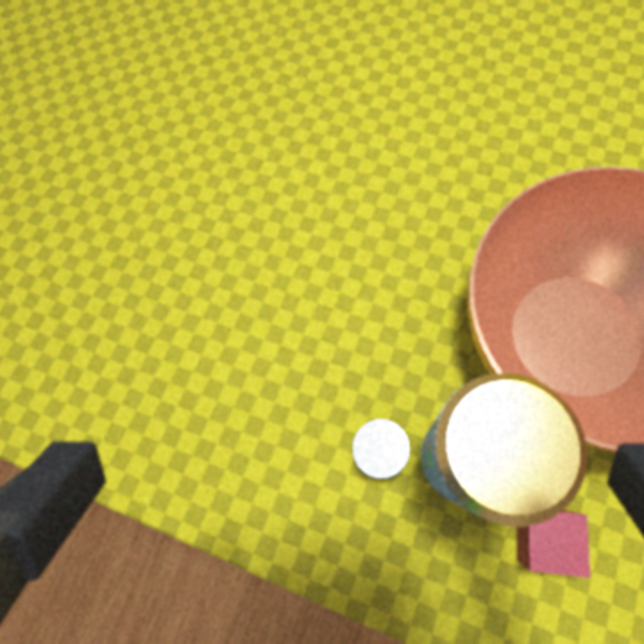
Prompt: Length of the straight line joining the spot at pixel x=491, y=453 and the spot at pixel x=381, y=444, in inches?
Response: ~4.4 inches

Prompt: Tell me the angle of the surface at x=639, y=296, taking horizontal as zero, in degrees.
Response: ~41°

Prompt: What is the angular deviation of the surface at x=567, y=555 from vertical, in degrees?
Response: ~90°

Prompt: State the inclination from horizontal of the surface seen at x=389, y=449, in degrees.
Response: ~0°

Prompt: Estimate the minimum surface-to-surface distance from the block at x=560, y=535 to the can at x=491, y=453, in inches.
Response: ~0.6 inches

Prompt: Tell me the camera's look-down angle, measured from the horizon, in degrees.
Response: ~69°

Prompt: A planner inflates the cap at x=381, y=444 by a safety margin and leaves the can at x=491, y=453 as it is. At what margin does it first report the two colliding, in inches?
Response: ~0.3 inches

